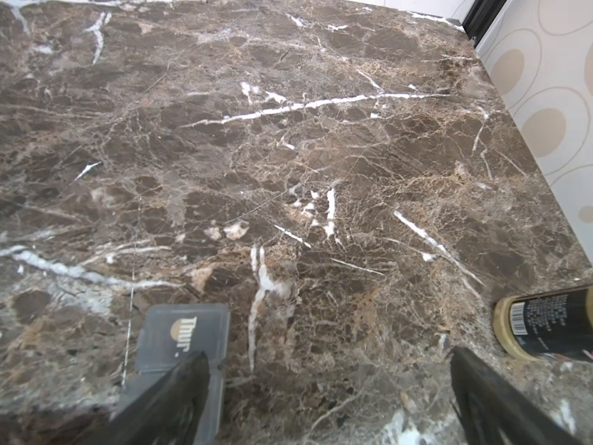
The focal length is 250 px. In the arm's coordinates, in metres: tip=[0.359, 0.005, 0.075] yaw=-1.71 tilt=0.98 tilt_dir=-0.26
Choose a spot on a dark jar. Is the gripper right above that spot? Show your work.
Dark jar: pixel (568, 327)
Spot straight below the gripper: (312, 365)
Gap right in the image ~ 0.131 m
Gap up in the image ~ 0.017 m
Image right, in the arm's axes = (cos(yaw), sin(yaw)) = (cos(-1.71), sin(-1.71)) = (-0.139, -0.990)
Image up, in the arm's axes = (-sin(yaw), cos(yaw)) = (0.990, -0.139)
Move = gap right * image right + gap up * image up = 0.131 * (-0.139, -0.990) + 0.017 * (0.990, -0.139) = (-0.001, -0.132) m
Target = tip + move = (0.359, 0.005) + (-0.001, -0.132) = (0.358, -0.127) m
Length of the move = sqrt((-0.001)**2 + (-0.132)**2) = 0.132 m
Lined up (within 0.02 m)? 0.132 >= 0.02, so no
